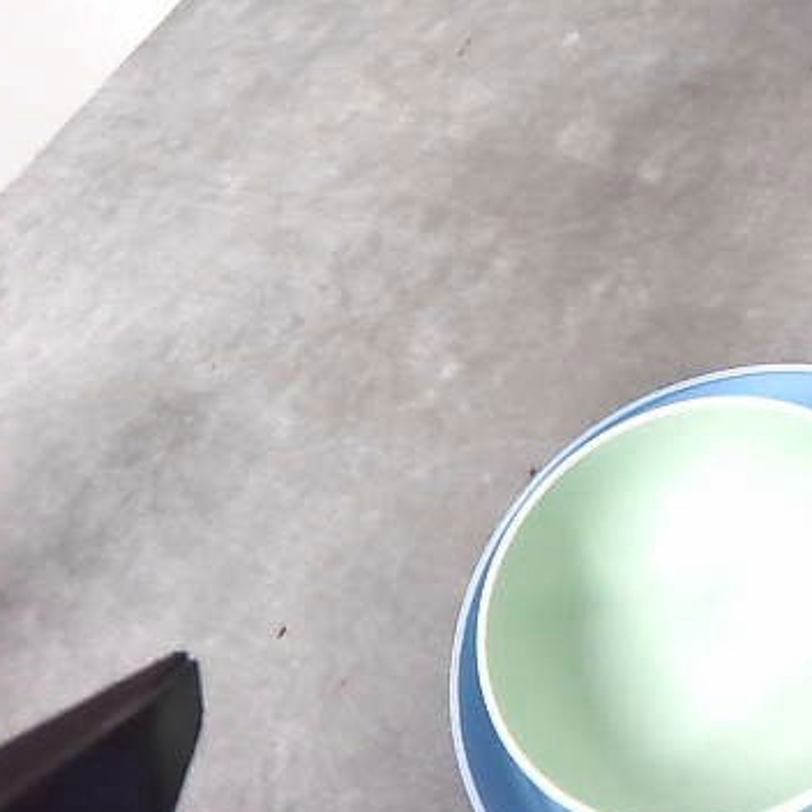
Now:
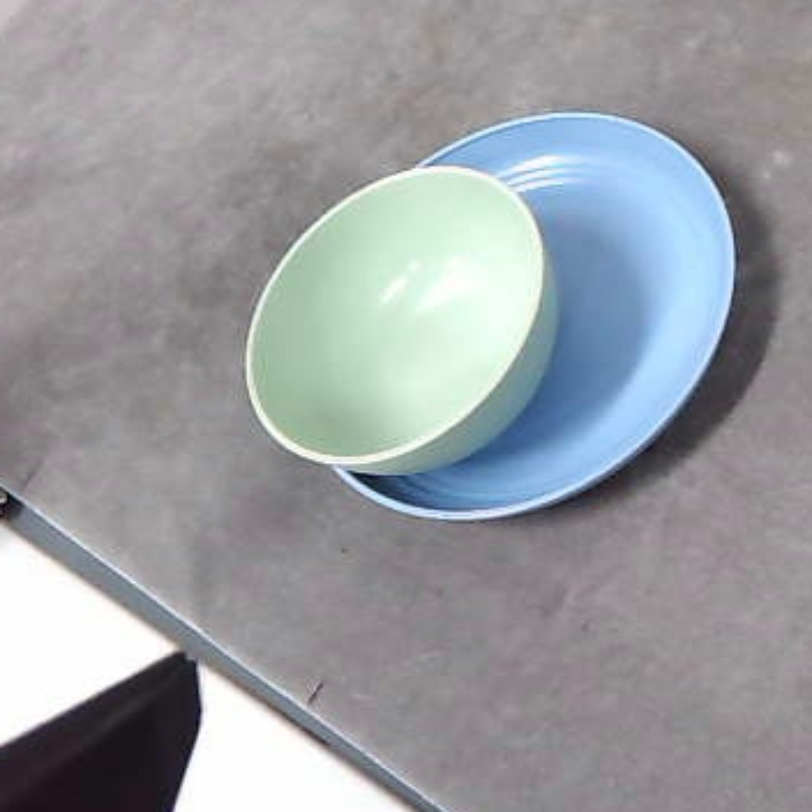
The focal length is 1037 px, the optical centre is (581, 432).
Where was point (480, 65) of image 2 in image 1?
[385, 310]
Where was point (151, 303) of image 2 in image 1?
[27, 573]
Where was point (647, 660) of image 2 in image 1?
out of view
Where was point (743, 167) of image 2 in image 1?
hidden
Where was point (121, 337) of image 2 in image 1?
out of view
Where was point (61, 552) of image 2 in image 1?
out of view
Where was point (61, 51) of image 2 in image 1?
out of view
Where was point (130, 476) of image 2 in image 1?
out of view
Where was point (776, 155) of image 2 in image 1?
hidden
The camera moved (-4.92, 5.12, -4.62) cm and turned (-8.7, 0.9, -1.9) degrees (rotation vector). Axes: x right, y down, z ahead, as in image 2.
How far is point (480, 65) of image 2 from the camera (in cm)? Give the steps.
Same point in image 1: (385, 310)
Lens distortion: small
Without the rotation = (385, 310) rotated by (8.7, -0.9, 1.9) degrees = (369, 139)
Shift in x = 369 − 480 = -111 px
Pixels from centre = 369 − 581 = -212 px
Depth = (focal length × move right − pixels from centre × move ahead) / shift = (1037 × (-4.92) − (-212) × (-4.62)) / (-111) = (-5102.04 − 979.44) / (-111) = -6081.48 / (-111) = 54.8 cm
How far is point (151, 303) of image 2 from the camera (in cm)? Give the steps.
Same point in image 1: (27, 573)
Lens distortion: small
Without the rotation = (27, 573) rotated by (8.7, -0.9, 1.9) degrees = (8, 397)
Shift in x = 8 − 151 = -143 px
Pixels from centre = 8 − 581 = -573 px
Depth = (focal length × move right − pixels from centre × move ahead) / shift = (1037 × (-4.92) − (-573) × (-4.62)) / (-143) = (-5102.04 − 2647.26) / (-143) = -7749.3 / (-143) = 54.2 cm
